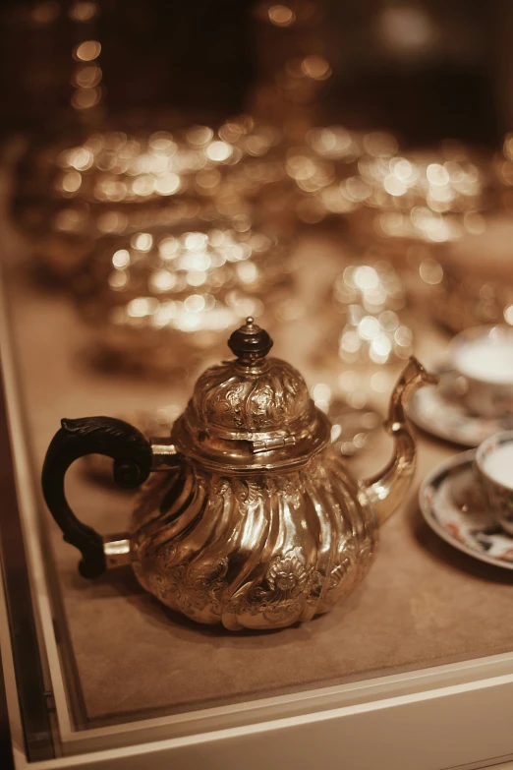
Is the silver teapot at <240, 495> more than 0.1m wide, edge to edge? Return a boolean.
=> True
Longest side of the teapot spout at <404, 444> — how long? Use metres.
=> About 0.097m
Which is nearest the camera out of the white saucer at <452, 417> and the silver teapot at <240, 495>?
=> The silver teapot
Is the breadth of the teapot lid at <251, 410> smaller than 0.17m? Return a boolean.
=> True
